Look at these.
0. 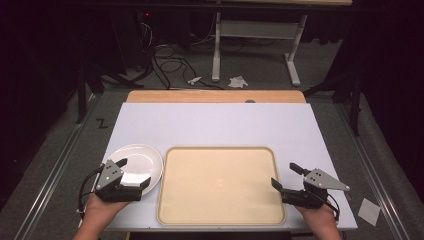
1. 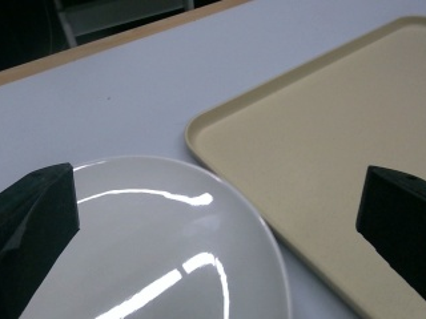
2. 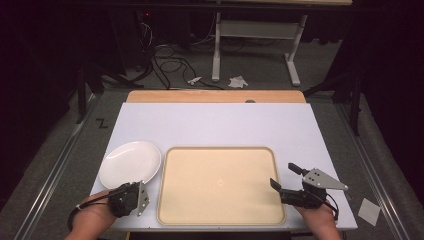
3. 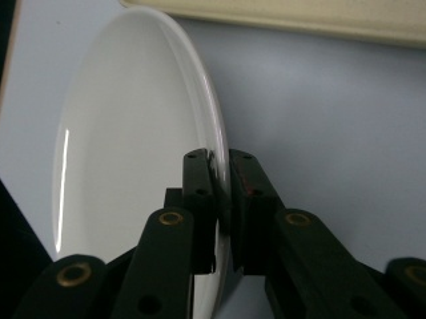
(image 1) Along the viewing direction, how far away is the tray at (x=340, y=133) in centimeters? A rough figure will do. 26 cm
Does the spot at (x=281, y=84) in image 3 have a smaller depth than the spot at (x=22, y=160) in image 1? Yes
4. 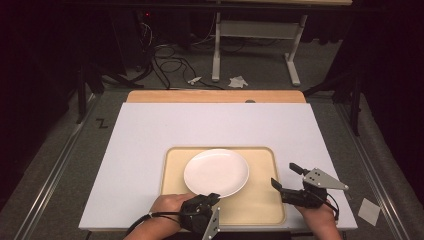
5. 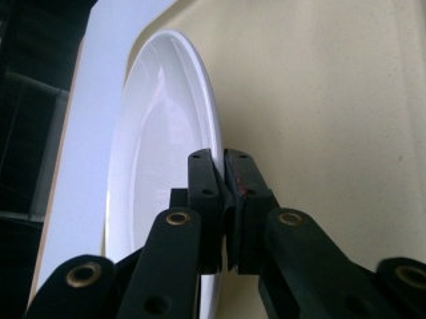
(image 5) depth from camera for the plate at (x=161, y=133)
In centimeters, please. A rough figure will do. 20 cm
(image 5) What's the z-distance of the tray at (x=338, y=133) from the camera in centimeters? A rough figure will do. 15 cm
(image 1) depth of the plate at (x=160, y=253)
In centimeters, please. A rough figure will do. 18 cm
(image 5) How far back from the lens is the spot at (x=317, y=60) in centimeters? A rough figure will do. 17 cm
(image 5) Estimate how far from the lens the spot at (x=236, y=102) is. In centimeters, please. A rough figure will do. 21 cm
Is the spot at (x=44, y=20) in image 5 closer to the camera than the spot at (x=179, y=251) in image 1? No
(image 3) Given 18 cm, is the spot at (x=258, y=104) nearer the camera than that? Yes
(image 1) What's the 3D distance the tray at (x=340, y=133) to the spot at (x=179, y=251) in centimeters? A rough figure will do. 17 cm
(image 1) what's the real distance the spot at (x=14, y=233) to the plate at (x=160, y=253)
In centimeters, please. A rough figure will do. 13 cm
